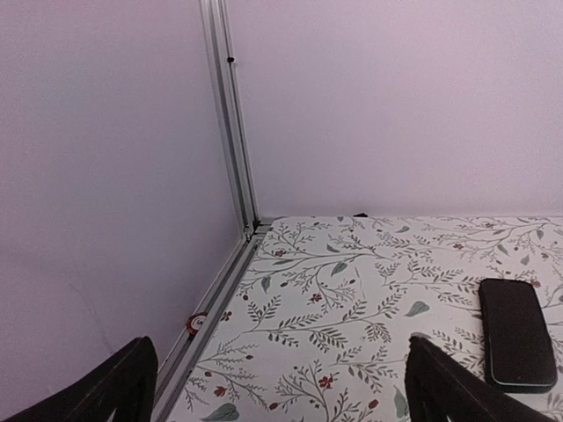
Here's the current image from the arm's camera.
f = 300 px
Q: Which way should the end effector shift to line up with the black phone located at x=522, y=323, left or right?
A: right
Q: How far must the end effector move forward until its tips are level with the black phone located at x=522, y=323 in cm?
A: 8.7
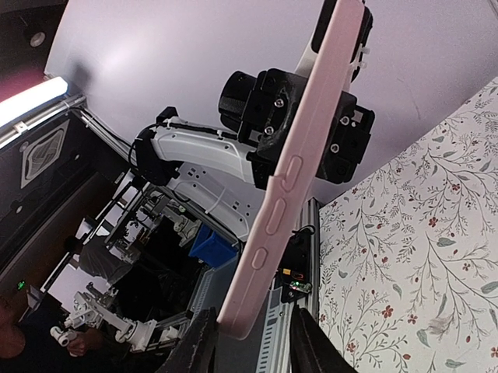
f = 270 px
Q: Which way should the end effector shift to line up with the pink phone case located at x=288, y=188, left or right?
A: right
Q: How far must the end effector move forward until its tips are level with the pink phone case located at x=288, y=188 in cm?
A: 1.1
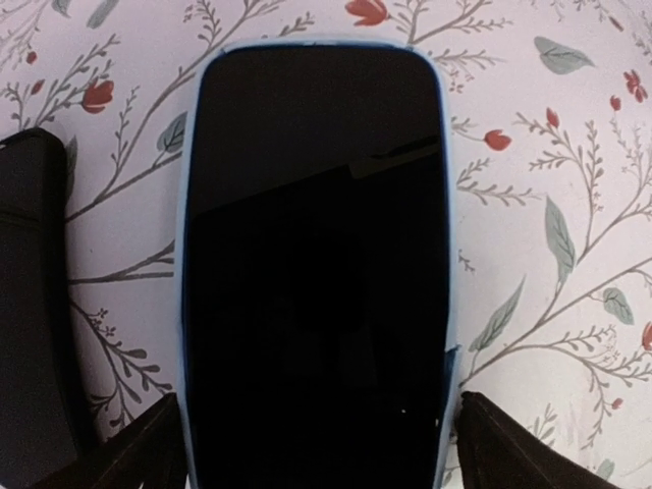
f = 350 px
Q: Which way should the end effector shift to line up with the black phone located at x=46, y=423, left or right?
A: left
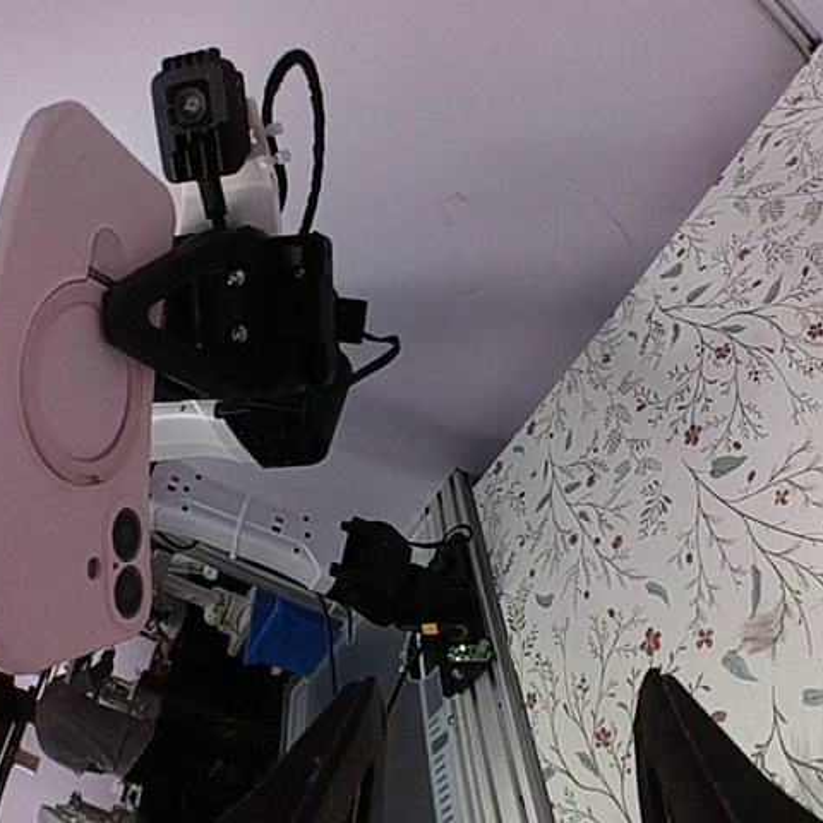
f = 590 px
Q: Which way should the end effector shift to line up with the pink phone case located at x=54, y=424, left or right?
A: left
